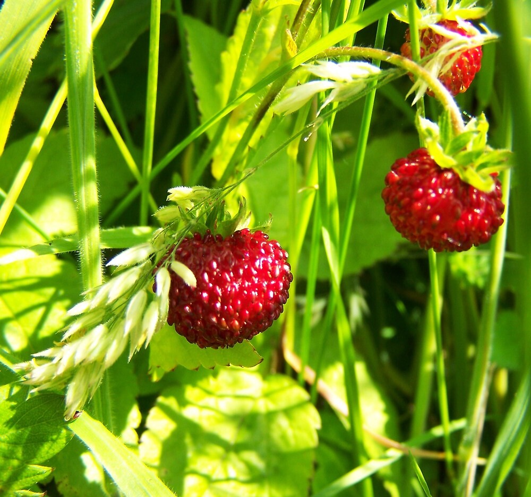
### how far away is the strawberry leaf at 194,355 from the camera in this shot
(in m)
0.102 m

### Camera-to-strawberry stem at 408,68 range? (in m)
0.087 m

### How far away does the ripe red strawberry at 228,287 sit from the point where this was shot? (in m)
0.091 m

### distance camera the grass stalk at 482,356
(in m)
0.120 m

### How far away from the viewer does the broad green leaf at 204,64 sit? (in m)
0.126 m

